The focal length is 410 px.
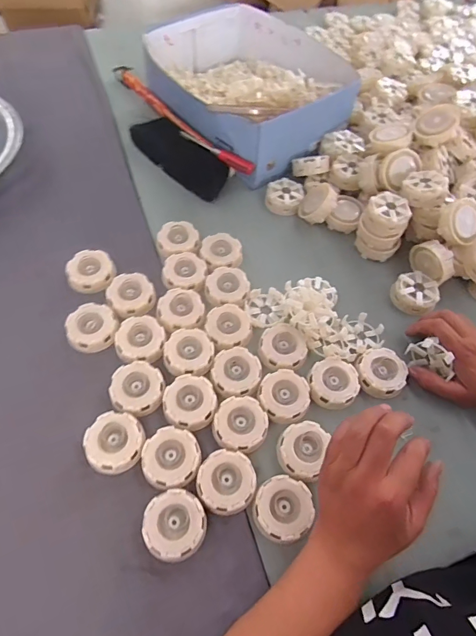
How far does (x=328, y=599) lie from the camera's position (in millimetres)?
342

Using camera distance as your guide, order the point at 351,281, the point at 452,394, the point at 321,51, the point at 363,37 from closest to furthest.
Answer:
the point at 452,394 < the point at 351,281 < the point at 321,51 < the point at 363,37

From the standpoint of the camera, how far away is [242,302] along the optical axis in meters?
0.555

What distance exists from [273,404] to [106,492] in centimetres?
20.8

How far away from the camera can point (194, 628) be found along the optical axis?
367 mm

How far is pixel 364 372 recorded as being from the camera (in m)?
0.504

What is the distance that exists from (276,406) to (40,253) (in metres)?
0.449

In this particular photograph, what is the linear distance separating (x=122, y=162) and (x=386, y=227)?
0.446 m

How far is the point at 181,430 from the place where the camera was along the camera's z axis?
0.451m

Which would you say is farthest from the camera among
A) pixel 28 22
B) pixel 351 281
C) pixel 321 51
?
pixel 28 22

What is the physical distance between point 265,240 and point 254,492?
0.392m

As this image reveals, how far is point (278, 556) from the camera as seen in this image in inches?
16.23

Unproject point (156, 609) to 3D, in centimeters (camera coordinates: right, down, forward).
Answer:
(-7.6, 27.1, 37.8)

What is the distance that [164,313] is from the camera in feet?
1.742

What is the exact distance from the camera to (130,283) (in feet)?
1.792

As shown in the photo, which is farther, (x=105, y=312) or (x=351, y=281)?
(x=351, y=281)

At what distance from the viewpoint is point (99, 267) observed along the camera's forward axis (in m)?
0.565

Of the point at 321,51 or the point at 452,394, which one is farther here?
the point at 321,51

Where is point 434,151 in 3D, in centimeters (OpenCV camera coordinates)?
(29.6, -25.0, 61.2)

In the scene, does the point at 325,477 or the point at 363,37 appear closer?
the point at 325,477

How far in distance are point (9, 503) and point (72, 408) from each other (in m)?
0.124

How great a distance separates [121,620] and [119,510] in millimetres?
95

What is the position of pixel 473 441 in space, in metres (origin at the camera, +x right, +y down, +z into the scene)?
(0.274, 0.144, 0.474)
